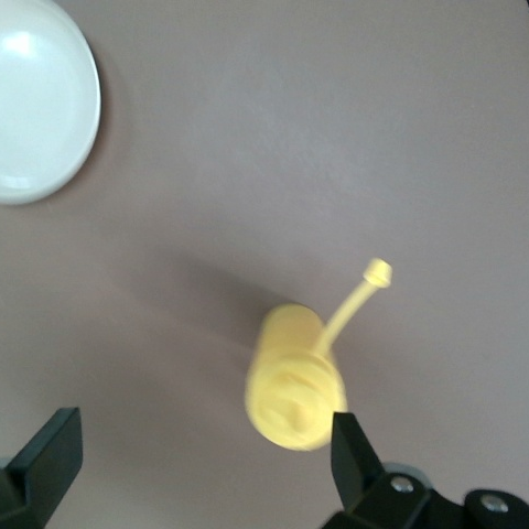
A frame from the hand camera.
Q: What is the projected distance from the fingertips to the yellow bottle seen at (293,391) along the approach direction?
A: 0.100 meters
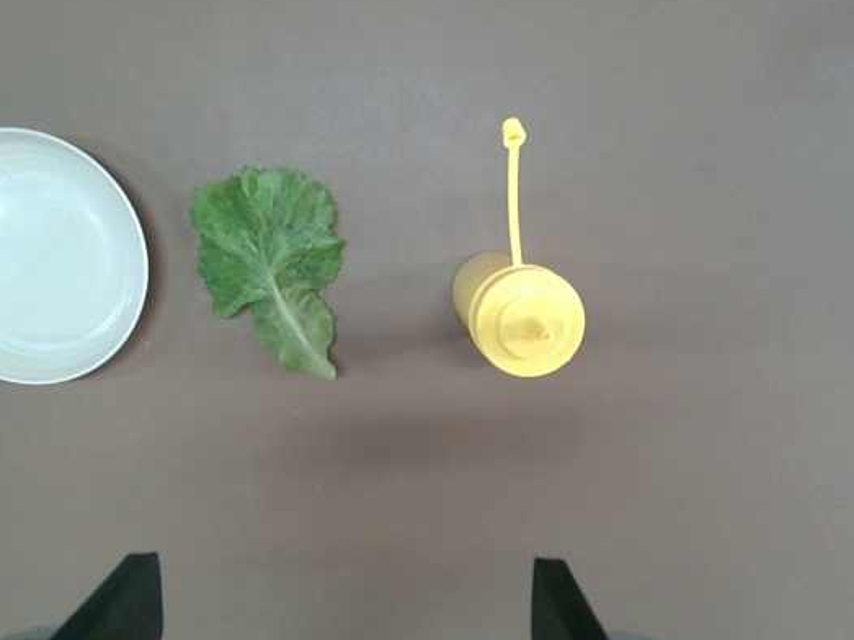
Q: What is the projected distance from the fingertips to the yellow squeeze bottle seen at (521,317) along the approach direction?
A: 0.187 meters
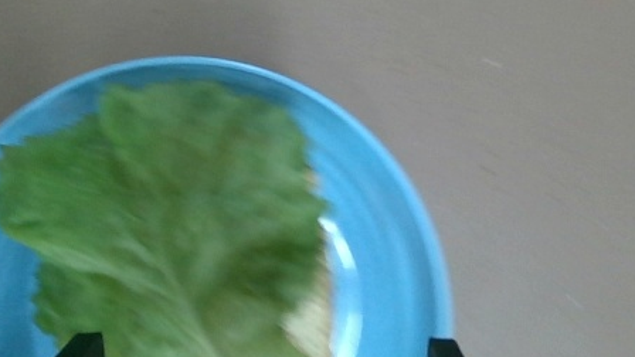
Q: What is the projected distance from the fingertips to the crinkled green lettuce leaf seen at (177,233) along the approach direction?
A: 0.027 meters
